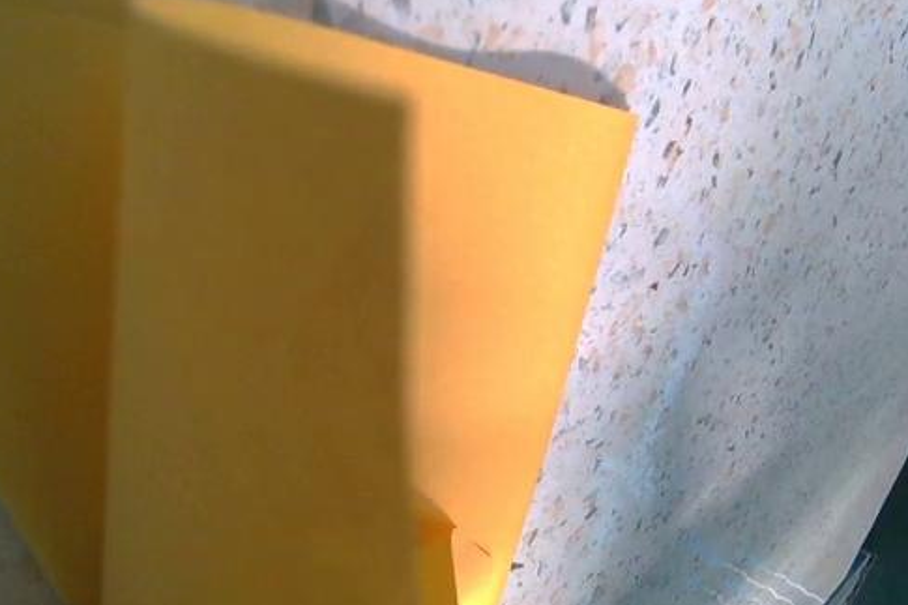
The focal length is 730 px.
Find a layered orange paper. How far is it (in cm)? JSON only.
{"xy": [234, 276], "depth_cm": 4.9}
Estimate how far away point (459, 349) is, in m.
0.078
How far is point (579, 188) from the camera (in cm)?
8.1
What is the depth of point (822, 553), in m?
0.384
